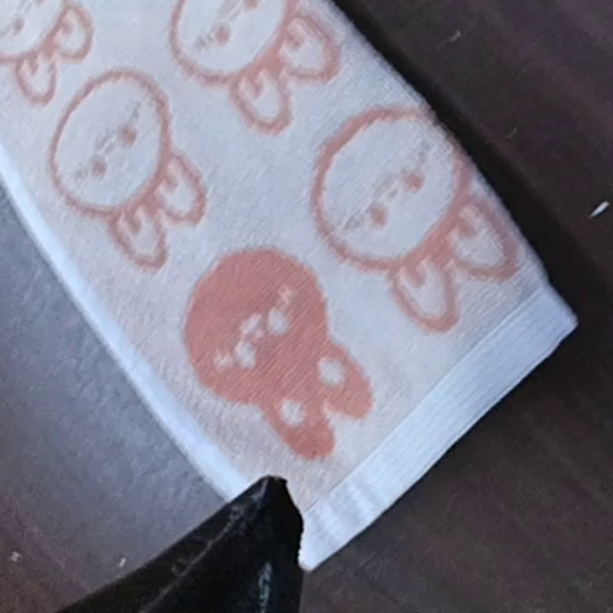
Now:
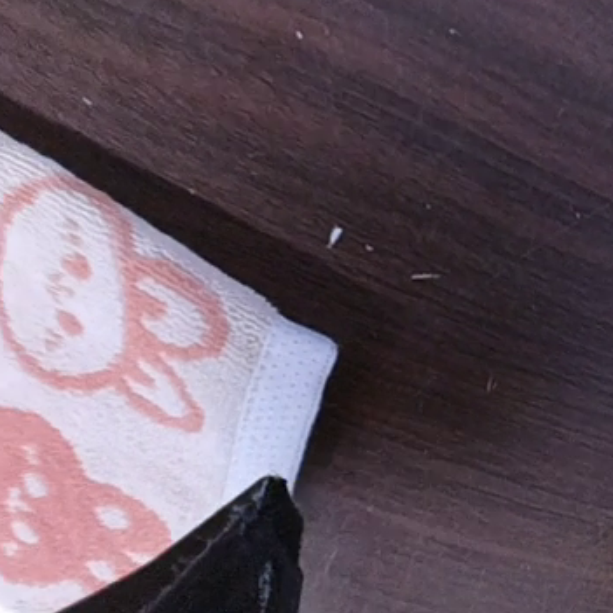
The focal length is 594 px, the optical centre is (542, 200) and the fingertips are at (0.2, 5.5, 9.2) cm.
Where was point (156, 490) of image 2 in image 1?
[380, 363]
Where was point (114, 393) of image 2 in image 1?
[384, 277]
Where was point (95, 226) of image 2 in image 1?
[446, 155]
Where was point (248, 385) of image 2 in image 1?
[511, 312]
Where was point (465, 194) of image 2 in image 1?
out of view
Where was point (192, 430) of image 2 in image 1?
[438, 329]
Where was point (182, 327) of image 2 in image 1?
[486, 249]
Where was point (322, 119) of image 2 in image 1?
out of view
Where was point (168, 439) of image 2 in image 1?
[409, 328]
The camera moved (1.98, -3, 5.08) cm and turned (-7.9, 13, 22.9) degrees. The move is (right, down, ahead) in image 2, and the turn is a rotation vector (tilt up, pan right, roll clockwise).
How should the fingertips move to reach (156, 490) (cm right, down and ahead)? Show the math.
In image 1: (380, 363)
Lens distortion: too large to triangulate
Depth ~ 10.6 cm
Right of the camera ~ -9.0 cm
Down from the camera ~ 6.7 cm
Offset = (right, down, depth) - fingertips = (-9.0, 6.7, 10.6) - (0.2, 5.5, 9.2) = (-9.2, 1.2, 1.4) cm
Between the fingers? no
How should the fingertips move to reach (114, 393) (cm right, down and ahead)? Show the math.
In image 1: (384, 277)
Lens distortion: too large to triangulate
Depth ~ 10.4 cm
Right of the camera ~ -9.6 cm
Down from the camera ~ 4.3 cm
Offset = (right, down, depth) - fingertips = (-9.6, 4.3, 10.4) - (0.2, 5.5, 9.2) = (-9.8, -1.2, 1.2) cm
Between the fingers? no
